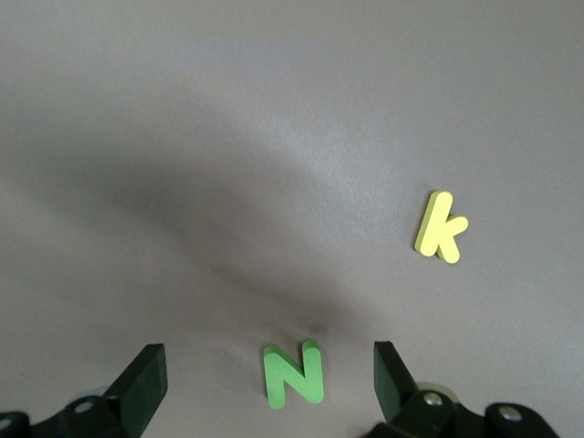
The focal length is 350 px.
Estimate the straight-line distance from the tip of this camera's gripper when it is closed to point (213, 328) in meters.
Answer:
0.035

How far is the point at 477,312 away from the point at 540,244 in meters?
0.050

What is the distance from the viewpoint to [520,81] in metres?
0.178

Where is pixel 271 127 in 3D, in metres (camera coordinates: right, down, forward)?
(-0.011, -0.045, 0.171)

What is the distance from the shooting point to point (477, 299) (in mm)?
191

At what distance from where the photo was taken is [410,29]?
0.171 meters

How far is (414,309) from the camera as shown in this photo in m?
0.189

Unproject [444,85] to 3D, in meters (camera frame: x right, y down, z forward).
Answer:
(0.076, -0.068, 0.175)

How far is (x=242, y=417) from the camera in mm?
188

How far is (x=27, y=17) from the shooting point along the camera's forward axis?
156 mm

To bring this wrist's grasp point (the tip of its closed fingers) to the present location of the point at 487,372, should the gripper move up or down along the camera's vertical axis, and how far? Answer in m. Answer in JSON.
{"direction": "down", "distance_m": 0.026}

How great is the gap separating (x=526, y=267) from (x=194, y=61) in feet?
0.662

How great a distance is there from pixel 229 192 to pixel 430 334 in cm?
13.1

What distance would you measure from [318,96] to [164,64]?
74 mm

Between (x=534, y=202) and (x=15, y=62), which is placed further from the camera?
(x=534, y=202)

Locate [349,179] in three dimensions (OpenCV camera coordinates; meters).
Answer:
(0.028, -0.021, 0.177)

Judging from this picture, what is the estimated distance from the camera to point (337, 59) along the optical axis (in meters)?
0.170

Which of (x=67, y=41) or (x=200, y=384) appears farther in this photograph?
(x=200, y=384)

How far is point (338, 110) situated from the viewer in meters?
0.173

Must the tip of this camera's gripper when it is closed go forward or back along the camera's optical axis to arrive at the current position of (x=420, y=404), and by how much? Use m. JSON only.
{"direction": "back", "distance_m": 0.062}

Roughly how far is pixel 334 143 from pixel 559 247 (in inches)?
5.40

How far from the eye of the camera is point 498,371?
0.648ft

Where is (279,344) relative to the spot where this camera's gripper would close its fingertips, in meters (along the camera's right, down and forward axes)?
(0.003, 0.005, 0.021)

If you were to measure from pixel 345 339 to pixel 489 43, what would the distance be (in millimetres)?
168
